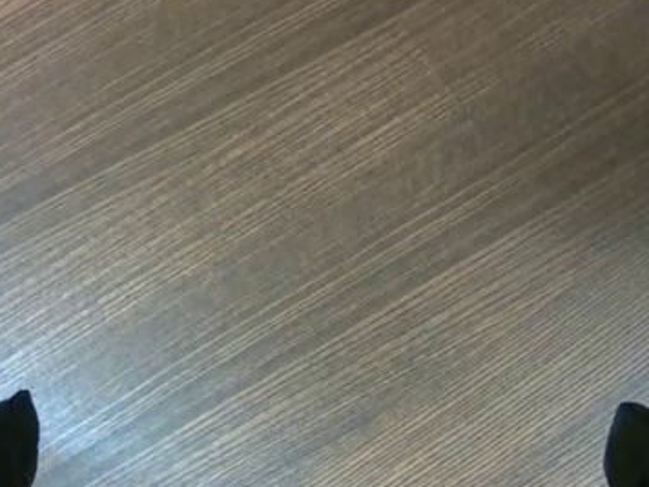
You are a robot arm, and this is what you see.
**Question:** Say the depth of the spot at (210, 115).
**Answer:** 28.9 centimetres

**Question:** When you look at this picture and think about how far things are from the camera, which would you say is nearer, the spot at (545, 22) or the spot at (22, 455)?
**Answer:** the spot at (22, 455)

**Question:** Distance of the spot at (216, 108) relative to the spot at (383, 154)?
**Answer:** 8.6 centimetres

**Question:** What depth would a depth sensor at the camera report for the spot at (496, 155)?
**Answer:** 28.2 centimetres

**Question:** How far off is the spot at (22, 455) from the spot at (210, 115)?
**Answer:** 21.9 centimetres

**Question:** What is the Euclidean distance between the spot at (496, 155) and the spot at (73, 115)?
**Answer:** 20.9 centimetres

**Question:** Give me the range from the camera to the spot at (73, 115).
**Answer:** 29.2 centimetres

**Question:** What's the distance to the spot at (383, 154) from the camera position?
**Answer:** 28.4 centimetres

